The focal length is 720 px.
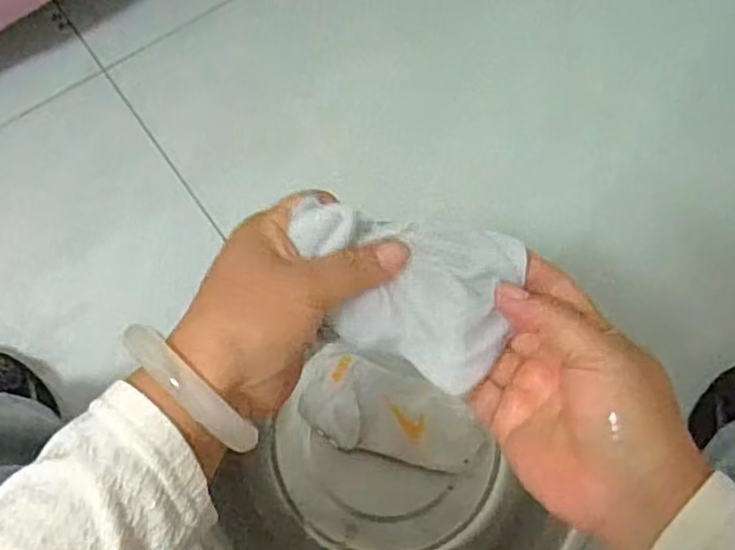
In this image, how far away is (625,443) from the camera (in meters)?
0.298

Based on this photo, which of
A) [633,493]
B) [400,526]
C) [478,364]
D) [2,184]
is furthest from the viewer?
[2,184]

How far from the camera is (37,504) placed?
0.264 m

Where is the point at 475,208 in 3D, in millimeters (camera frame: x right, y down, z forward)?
(140, -87, 929)

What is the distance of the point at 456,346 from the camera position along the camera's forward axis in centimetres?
33.5

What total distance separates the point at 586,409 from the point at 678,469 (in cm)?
4.2

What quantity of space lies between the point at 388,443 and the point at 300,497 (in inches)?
4.17

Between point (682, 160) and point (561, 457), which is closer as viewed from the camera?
point (561, 457)

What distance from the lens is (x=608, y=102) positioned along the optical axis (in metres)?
1.040

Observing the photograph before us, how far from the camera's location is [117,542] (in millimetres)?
266

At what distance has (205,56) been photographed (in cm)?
97.9

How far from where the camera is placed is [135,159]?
0.915 meters

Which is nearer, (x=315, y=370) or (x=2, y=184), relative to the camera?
(x=315, y=370)

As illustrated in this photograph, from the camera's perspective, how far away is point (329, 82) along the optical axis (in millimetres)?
1003

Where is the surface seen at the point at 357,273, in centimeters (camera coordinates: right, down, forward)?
(-0.4, -0.1, 33.3)

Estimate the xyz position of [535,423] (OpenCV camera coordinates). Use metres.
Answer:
(0.080, 0.071, 0.341)

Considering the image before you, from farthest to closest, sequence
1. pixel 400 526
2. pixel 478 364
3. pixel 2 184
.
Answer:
pixel 2 184 > pixel 400 526 > pixel 478 364

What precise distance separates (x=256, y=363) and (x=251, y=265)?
0.045 m

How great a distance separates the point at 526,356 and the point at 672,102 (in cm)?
83.5

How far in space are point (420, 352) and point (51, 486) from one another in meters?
0.167

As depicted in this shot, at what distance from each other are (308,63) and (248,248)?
738 mm

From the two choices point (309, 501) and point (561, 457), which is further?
point (309, 501)

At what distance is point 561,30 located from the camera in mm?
1183
